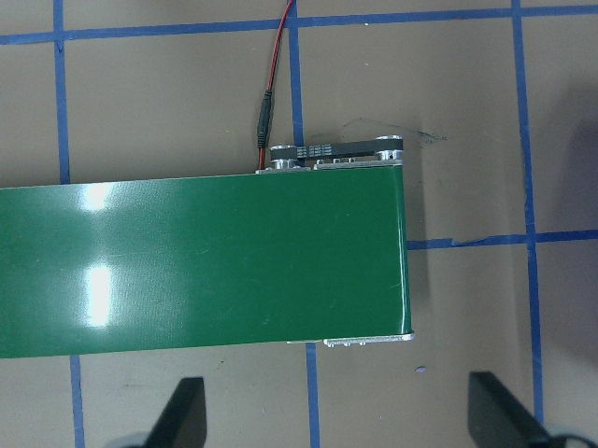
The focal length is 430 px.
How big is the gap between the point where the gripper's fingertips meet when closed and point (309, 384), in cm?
31.1

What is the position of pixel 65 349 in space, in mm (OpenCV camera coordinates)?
(-210, 113, 378)

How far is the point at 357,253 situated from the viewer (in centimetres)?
38.4

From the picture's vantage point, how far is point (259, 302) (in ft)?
1.253

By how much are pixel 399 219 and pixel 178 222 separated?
195 mm

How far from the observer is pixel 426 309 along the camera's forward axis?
1.486 ft

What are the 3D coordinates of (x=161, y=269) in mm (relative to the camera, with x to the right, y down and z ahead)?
(-126, 42, 381)

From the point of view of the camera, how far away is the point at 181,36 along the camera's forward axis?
445 millimetres

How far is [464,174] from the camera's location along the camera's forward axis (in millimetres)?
453

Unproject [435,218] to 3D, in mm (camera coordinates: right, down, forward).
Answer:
(138, -3, 453)

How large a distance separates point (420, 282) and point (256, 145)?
22.3 centimetres

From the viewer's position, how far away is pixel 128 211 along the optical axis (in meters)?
0.380

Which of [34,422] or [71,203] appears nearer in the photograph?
[71,203]

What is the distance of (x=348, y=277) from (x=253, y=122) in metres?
0.189

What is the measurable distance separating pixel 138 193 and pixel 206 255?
8.0cm

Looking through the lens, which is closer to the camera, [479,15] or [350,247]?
[350,247]

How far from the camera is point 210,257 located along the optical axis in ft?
1.252

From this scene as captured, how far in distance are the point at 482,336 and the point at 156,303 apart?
0.330m

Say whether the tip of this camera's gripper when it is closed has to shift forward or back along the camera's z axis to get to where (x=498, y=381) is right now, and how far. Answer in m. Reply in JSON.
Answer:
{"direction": "back", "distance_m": 0.023}

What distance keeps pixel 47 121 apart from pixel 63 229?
0.137 metres

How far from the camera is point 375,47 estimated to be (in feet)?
1.476

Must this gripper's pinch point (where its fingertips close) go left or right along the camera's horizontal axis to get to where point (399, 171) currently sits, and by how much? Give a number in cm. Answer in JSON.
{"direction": "right", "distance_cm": 7.3}

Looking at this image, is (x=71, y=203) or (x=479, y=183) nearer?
(x=71, y=203)

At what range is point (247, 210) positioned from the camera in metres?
0.382

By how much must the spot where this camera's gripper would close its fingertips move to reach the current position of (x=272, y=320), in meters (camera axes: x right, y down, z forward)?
(-0.039, 0.028, 0.222)
